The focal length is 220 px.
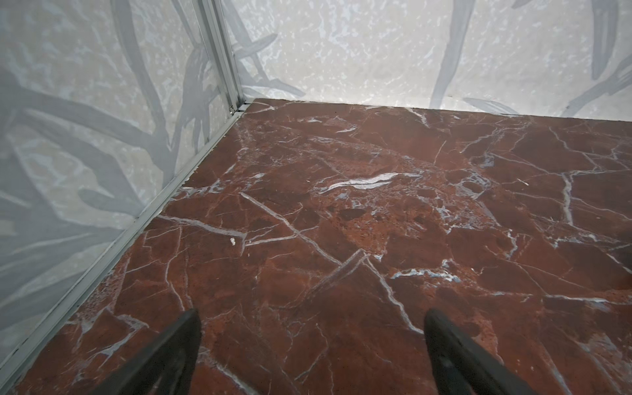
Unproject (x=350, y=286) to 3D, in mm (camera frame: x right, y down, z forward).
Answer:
(29, 70, 184)

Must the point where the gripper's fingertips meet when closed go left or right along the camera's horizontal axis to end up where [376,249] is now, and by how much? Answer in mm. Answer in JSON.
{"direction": "right", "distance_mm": 58}

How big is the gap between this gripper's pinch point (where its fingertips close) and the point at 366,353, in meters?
0.09

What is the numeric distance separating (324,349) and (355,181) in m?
0.17

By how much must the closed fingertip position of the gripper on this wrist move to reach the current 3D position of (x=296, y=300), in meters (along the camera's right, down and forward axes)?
(-0.014, 0.027, 0.084)

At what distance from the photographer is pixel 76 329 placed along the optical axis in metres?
0.17

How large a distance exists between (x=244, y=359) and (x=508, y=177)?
0.32 m

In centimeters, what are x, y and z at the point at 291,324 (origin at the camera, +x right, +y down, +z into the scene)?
(-1.7, 9.0, 16.7)

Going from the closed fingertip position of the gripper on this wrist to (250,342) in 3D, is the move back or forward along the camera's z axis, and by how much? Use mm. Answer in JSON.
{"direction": "forward", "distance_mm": 66}

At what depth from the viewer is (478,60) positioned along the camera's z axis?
34.8cm

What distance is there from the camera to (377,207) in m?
0.24

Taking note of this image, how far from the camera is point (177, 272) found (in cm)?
19.9

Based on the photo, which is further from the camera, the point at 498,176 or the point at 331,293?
the point at 498,176

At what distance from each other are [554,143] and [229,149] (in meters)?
0.45

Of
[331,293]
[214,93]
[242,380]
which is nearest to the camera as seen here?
[242,380]

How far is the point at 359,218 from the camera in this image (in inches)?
9.04

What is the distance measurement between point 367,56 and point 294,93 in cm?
14.9

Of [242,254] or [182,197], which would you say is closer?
[242,254]

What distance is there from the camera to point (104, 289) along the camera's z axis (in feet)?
0.63

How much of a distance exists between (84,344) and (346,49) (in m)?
0.46

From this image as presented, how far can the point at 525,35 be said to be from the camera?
12.52 inches

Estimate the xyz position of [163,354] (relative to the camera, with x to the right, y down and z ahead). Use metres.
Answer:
(-0.049, 0.048, 0.072)

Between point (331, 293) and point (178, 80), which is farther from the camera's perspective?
point (178, 80)

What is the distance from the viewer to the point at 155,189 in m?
0.33

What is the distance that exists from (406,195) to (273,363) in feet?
0.64

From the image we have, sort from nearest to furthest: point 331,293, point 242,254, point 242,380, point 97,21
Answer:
point 242,380 → point 331,293 → point 242,254 → point 97,21

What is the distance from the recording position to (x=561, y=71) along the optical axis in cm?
33.5
